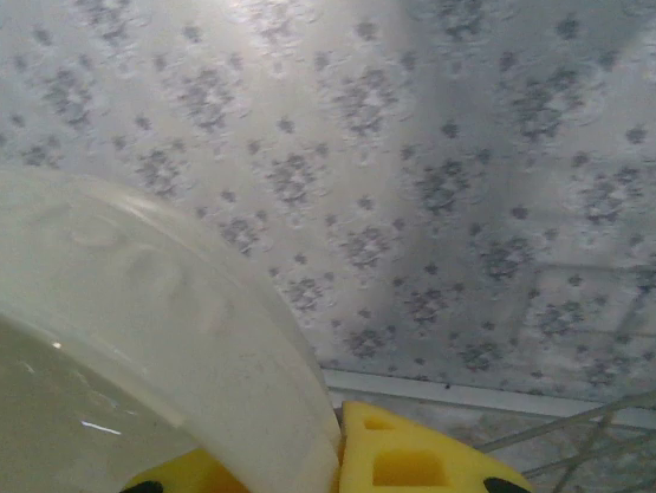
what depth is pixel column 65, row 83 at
That's 13.6 in.
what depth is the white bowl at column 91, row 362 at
That's 1.7 in.
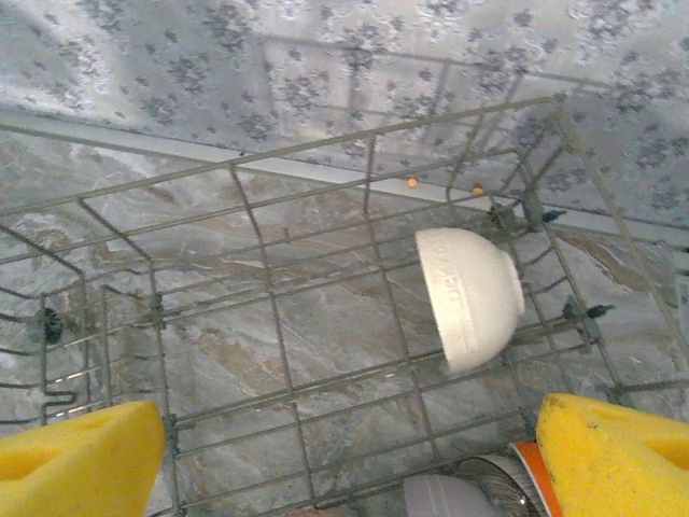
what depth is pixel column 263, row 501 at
That's 14.6 in.
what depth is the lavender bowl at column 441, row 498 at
That's 10.7 in.
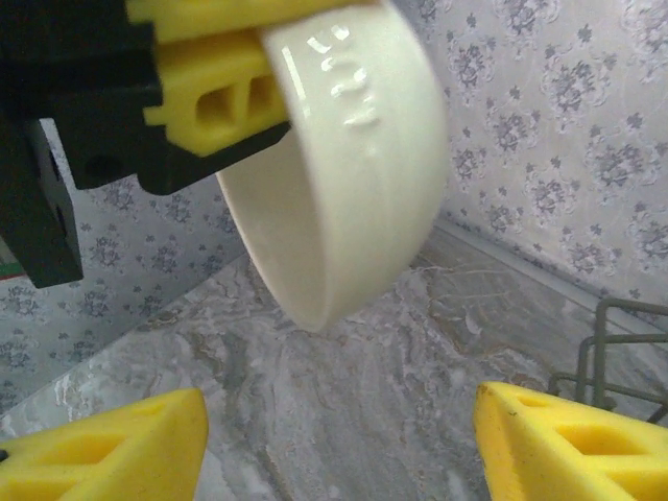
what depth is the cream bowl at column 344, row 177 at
That's 3.3 in.
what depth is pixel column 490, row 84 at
That's 17.5 in.
